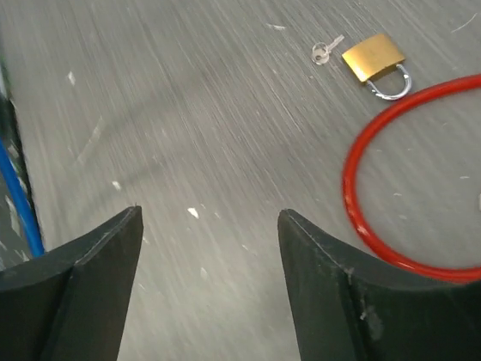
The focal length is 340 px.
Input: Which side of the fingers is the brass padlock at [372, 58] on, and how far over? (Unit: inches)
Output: right: 6.3
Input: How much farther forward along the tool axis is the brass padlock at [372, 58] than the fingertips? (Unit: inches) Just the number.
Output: 8.8
